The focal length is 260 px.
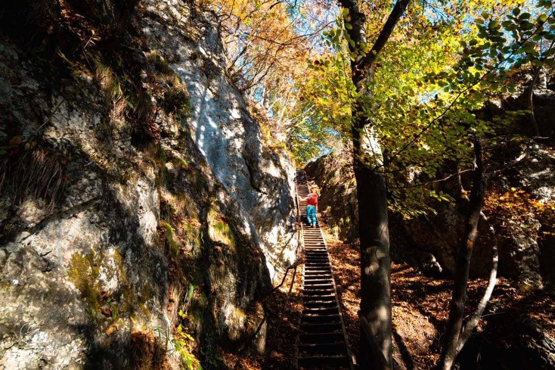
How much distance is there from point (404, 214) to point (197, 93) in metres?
8.32

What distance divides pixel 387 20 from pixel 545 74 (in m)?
12.0

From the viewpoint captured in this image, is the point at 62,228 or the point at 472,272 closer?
the point at 62,228

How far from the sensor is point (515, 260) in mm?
9000

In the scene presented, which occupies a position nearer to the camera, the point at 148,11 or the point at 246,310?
the point at 246,310

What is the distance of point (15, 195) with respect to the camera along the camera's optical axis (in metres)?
2.56

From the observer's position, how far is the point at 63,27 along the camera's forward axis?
12.4ft

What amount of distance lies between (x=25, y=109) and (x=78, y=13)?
7.07 feet

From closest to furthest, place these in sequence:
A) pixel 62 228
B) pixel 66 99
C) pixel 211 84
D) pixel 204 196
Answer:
pixel 62 228
pixel 66 99
pixel 204 196
pixel 211 84

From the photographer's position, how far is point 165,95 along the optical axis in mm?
7312

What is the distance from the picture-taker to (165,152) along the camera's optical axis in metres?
6.33

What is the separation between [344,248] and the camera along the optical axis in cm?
1570

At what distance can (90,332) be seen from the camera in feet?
9.12

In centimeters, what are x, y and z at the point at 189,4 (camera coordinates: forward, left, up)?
(1203, 404, 826)

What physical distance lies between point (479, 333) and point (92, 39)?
11919 mm

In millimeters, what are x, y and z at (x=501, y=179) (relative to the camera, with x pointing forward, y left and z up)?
(10242, -8723, 201)

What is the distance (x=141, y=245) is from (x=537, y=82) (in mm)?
15474

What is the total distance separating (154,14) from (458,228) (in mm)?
14661

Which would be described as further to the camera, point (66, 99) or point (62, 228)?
point (66, 99)

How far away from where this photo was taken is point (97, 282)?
3.07m

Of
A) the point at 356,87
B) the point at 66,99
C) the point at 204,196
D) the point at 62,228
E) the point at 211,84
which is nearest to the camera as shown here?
the point at 62,228

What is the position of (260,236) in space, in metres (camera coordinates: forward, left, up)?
(11.23, 0.73, -2.19)

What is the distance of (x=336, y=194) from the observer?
2008 centimetres
